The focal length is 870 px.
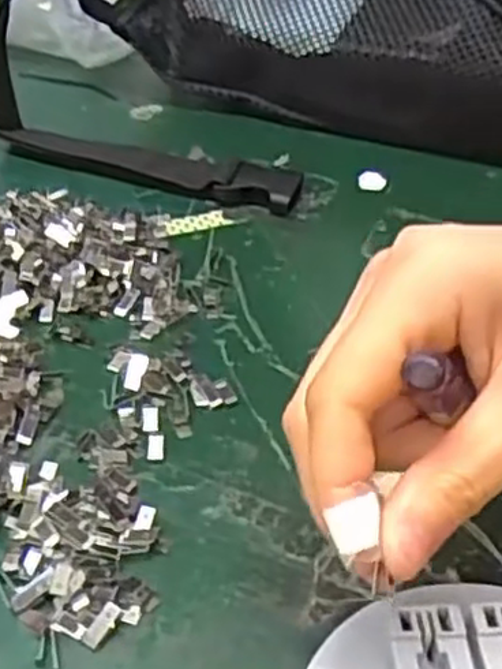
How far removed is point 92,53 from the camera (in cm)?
57.3

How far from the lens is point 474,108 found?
44.1 centimetres

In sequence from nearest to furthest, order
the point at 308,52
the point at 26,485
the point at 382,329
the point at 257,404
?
the point at 382,329 → the point at 26,485 → the point at 257,404 → the point at 308,52

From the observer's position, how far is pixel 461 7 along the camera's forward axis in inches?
17.15

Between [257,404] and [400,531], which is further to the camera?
[257,404]

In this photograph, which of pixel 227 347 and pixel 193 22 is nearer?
pixel 227 347

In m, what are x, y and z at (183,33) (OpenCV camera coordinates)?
(-0.039, -0.170, 0.507)

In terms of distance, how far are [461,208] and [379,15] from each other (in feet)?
0.345

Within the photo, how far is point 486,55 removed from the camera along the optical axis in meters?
0.426

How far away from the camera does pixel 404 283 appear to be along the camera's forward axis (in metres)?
0.203

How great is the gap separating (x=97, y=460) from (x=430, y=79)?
257mm

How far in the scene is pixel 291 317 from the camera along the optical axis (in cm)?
37.6

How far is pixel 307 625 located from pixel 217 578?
3.3cm

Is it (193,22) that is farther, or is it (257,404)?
(193,22)

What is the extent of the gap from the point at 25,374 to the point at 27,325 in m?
0.032

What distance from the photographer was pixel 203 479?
1.005ft

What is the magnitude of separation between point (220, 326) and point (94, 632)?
15.1 cm

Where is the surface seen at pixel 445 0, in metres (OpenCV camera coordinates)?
(0.094, -0.162, 0.441)

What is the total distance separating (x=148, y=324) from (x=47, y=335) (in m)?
0.043

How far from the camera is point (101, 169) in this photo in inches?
18.23

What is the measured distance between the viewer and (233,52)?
0.487m

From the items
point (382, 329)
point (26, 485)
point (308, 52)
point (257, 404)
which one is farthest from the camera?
point (308, 52)

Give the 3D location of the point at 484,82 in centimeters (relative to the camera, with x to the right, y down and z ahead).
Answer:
(11.1, -11.9, 42.9)
